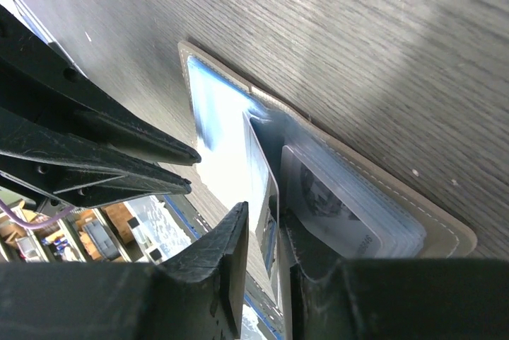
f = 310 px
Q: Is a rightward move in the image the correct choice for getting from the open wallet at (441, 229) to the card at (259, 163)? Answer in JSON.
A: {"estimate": "no"}
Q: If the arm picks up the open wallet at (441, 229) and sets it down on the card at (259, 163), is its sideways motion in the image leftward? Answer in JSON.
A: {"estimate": "yes"}
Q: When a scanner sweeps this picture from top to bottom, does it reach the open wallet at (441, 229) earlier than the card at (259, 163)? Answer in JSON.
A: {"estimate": "no"}
